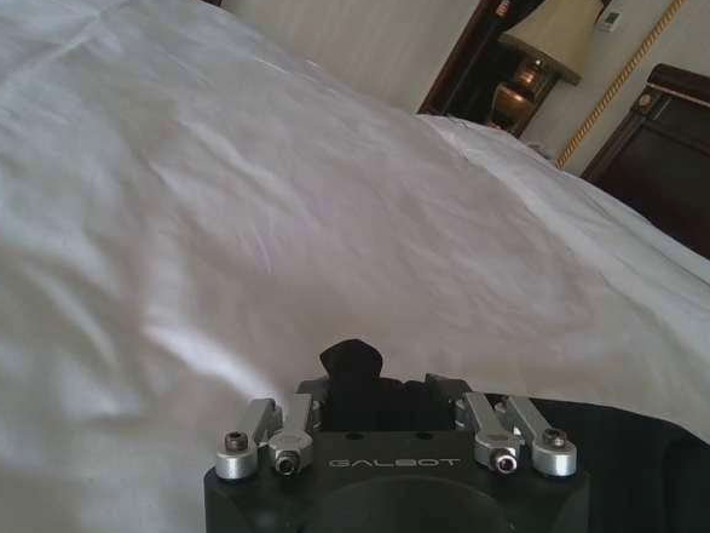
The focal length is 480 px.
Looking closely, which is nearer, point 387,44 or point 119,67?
point 119,67

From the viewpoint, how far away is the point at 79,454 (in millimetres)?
146

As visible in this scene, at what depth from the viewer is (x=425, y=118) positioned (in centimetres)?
160.6

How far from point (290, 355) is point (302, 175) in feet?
0.832

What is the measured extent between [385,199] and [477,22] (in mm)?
3258

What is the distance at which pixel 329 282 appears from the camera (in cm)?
33.8

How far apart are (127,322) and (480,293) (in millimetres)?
344

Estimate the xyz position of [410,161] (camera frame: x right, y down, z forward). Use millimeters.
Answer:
(86, -160, 739)

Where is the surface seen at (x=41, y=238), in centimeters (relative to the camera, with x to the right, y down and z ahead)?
(-14.2, -1.3, 21.5)

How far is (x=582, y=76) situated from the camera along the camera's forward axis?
7.243 ft

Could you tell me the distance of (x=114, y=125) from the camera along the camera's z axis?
0.333 m

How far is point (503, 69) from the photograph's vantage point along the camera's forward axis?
133.76 inches

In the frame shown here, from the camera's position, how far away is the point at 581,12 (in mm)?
2105

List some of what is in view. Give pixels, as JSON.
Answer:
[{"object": "black fabric", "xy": [352, 364]}]

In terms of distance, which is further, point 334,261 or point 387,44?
point 387,44

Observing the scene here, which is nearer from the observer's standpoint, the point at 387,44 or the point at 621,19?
the point at 621,19

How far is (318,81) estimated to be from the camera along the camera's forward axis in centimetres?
101.4

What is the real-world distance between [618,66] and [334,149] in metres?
2.130
